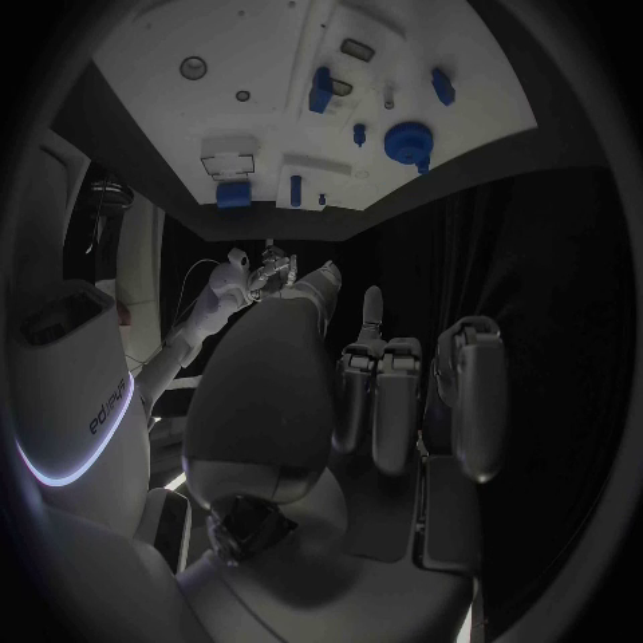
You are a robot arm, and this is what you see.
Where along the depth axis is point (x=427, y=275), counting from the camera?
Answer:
1011 mm
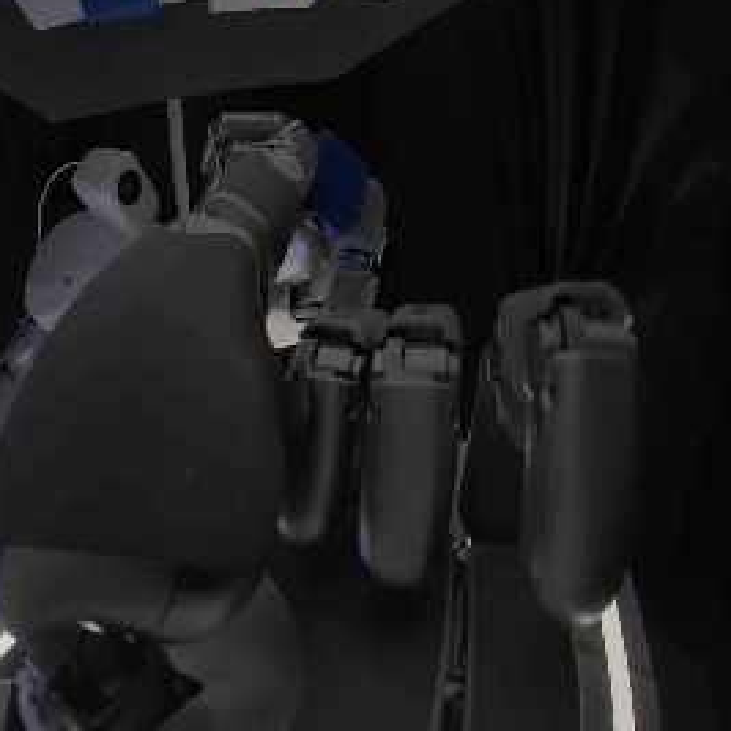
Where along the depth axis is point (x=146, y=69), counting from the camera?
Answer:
348 mm
